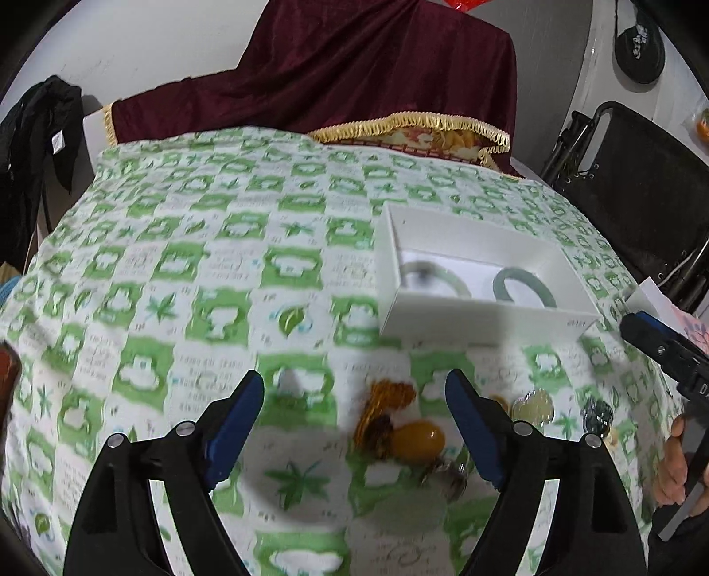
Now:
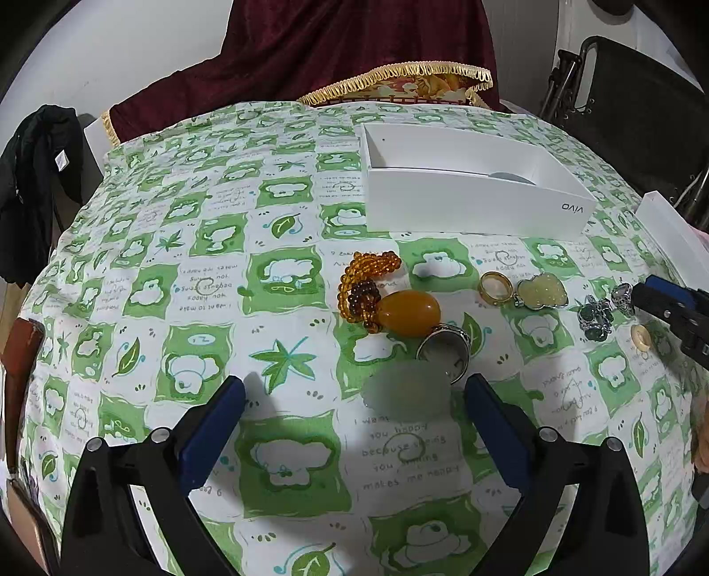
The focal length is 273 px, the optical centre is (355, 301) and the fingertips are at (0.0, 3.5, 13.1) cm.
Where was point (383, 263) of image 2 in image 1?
[398, 394]
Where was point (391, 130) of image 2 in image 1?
[414, 214]
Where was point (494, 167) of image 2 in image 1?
[505, 260]
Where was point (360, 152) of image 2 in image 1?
[375, 228]
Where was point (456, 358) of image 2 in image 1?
[452, 479]
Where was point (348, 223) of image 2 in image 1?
[360, 324]
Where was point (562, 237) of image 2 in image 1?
[559, 343]
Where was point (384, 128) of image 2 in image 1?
[407, 211]
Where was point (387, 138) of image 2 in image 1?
[407, 220]
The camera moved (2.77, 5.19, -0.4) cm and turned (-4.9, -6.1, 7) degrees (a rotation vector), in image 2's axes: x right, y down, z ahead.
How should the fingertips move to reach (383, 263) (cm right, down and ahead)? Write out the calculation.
Same point in image 1: (398, 394)
Lens distortion: small
With the camera's turn undone = (398, 394) rotated by (4.9, 6.1, -7) degrees = (437, 363)
Parallax in y = 363 - 263 = 100 px
Pixels from centre = 363 - 301 = 62 px
Depth = (focal length * move down - pixels from centre * move ahead) / parallax = (273 * 5.19 - 62 * (-0.4)) / 100 = (1416.87 - (-24.8)) / 100 = 1441.67 / 100 = 14.4 cm
Right of the camera = (x - centre x) * depth / focal length = (383 - 355) * 14.4 / 273 = 1.5 cm
Down from the camera = (y - centre y) * depth / focal length = (263 - 301) * 14.4 / 273 = -2.0 cm
Offset = (right, down, depth) - fingertips = (1.5, -2.0, 14.4) - (0.0, 3.5, 13.1) = (1.5, -5.5, 1.3) cm
Would closing now pinch that exact spot? no
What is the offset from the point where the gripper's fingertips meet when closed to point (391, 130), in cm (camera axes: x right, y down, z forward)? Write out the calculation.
Same point in image 1: (414, 214)
Lens distortion: too large to triangulate
Depth by eye ~ 19.7 cm
Right of the camera ~ 3.1 cm
Down from the camera ~ -14.5 cm
Offset = (right, down, depth) - fingertips = (3.1, -14.5, 19.7) - (0.0, 3.5, 13.1) = (3.1, -18.0, 6.6) cm
Would closing now pinch that exact spot? no
